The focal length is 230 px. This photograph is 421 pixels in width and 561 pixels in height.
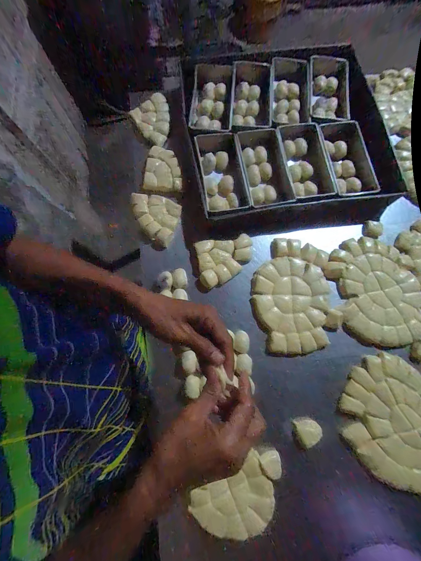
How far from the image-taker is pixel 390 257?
0.521m

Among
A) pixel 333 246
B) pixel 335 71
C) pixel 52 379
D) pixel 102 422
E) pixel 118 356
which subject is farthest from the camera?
pixel 335 71

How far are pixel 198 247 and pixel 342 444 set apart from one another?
19.23 inches

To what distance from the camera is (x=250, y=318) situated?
1.655ft

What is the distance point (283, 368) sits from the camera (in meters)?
0.484

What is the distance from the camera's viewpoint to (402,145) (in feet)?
1.963

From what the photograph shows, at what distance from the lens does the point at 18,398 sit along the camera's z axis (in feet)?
0.650

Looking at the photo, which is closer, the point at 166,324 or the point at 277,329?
the point at 166,324

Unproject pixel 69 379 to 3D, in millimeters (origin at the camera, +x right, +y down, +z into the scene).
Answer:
(-160, 113, 265)

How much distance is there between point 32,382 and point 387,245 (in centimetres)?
67.7

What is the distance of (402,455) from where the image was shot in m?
0.436

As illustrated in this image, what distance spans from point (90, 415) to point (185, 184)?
0.484m

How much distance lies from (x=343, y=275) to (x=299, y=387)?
0.259 metres

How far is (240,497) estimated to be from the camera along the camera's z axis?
415 mm

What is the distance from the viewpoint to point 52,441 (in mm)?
235

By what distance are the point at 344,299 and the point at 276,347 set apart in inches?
7.33

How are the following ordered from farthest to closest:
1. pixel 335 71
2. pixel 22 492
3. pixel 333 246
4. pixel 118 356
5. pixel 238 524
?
pixel 335 71 → pixel 333 246 → pixel 238 524 → pixel 118 356 → pixel 22 492

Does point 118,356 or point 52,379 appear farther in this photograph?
point 118,356

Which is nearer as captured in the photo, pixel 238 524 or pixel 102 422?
pixel 102 422

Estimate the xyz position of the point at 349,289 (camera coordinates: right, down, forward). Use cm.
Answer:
(30.7, 1.9, 51.5)

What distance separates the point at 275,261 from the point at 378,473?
1.452ft

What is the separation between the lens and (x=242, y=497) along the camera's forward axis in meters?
0.415

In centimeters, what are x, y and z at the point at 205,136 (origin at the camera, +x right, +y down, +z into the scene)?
(-1.2, -33.9, 54.9)
